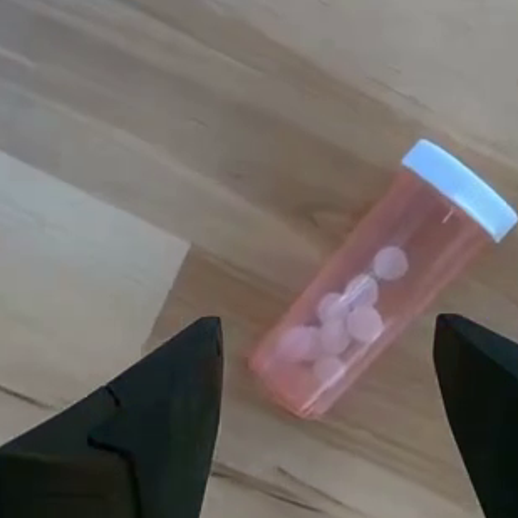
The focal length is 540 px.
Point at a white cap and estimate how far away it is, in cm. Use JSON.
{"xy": [436, 166], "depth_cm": 12.3}
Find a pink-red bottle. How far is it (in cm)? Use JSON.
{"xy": [440, 217], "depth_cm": 13.0}
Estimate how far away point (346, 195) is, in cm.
13.2
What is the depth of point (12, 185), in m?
0.133
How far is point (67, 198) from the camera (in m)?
0.133
